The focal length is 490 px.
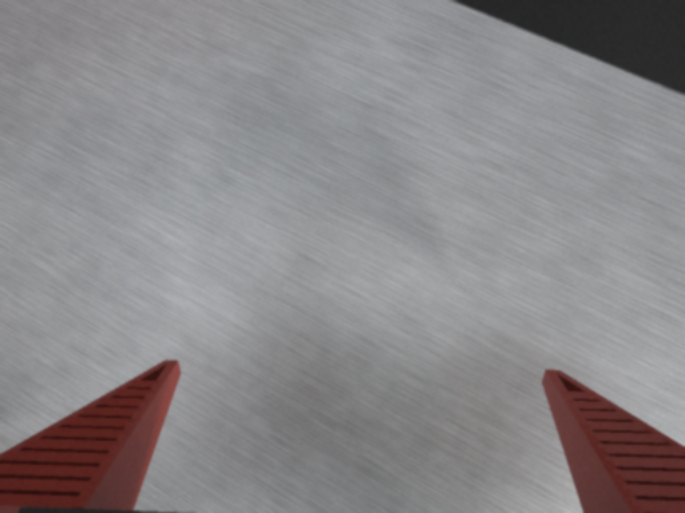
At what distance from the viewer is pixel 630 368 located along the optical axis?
16.5cm

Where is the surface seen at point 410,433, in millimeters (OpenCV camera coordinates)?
(24, 62, 171)

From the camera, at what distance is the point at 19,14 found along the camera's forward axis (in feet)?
0.686

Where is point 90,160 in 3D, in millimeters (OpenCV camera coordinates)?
(-102, -39, 197)

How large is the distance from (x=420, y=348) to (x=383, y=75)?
0.339ft

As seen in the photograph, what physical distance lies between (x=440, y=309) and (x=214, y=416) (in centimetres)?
9.1

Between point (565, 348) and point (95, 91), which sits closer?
point (565, 348)

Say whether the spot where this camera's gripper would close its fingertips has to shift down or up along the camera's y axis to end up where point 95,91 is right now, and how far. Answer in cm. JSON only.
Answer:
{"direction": "up", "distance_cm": 10.2}

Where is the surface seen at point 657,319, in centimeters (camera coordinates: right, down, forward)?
(10.7, 2.1, 16.5)

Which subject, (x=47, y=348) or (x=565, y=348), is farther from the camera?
(x=47, y=348)

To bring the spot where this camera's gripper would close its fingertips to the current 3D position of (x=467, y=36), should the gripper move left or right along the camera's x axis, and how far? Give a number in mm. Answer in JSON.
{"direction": "right", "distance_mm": 42}

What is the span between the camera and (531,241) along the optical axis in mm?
173

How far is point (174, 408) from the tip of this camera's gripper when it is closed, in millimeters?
80

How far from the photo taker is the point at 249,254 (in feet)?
0.607

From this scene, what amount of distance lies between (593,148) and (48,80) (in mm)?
217

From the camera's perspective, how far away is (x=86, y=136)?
19.9cm

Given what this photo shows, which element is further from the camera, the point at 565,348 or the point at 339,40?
the point at 339,40

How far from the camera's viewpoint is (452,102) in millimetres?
182

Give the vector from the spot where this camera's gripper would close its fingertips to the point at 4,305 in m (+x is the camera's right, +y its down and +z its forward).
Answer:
(-0.140, -0.015, 0.049)

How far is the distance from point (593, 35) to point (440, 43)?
999 millimetres

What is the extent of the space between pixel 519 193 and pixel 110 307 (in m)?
0.160

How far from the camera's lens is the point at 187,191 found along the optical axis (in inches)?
7.52

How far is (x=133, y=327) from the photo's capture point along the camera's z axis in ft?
0.615

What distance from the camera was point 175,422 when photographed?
0.595ft
